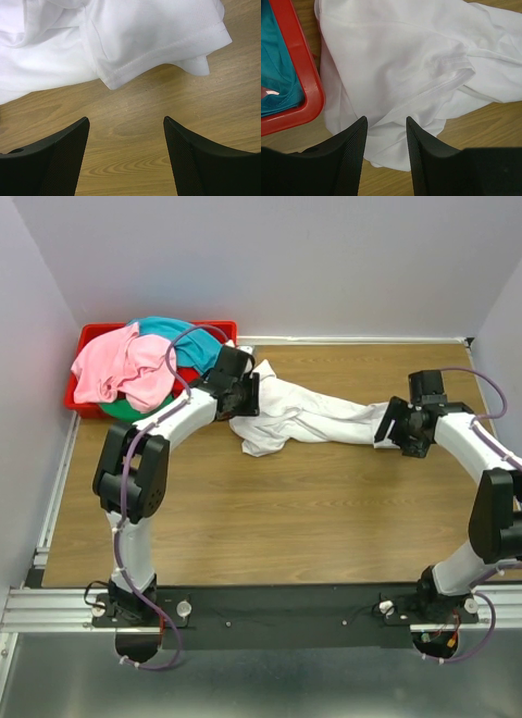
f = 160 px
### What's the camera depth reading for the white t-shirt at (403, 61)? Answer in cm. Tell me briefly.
Depth: 19.0 cm.

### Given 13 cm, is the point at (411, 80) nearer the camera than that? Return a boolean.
false

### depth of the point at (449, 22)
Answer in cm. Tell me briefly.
Around 19.5 cm.

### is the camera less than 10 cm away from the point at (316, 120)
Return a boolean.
false

